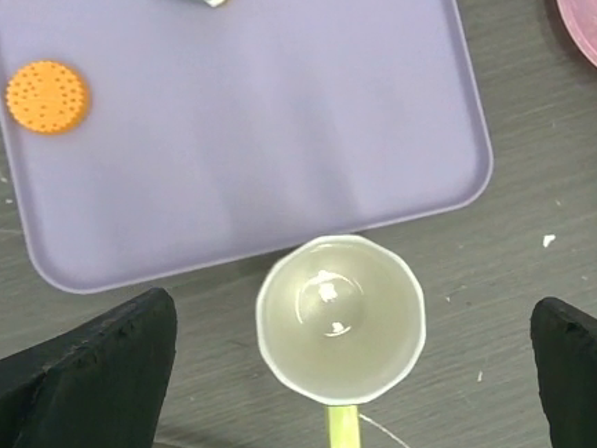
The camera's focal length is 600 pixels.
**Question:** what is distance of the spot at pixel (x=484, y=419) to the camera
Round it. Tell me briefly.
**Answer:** That's 16 in.

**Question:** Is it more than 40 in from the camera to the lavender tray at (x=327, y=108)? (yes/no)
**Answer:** no

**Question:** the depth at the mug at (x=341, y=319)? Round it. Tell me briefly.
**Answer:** That's 15 in.

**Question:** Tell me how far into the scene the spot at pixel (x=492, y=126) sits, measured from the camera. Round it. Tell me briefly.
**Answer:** That's 16 in.

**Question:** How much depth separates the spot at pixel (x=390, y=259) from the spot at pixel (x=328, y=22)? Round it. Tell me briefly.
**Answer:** Depth difference is 5 in.

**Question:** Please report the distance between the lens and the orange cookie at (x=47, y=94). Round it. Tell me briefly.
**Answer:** I'd estimate 16 in.

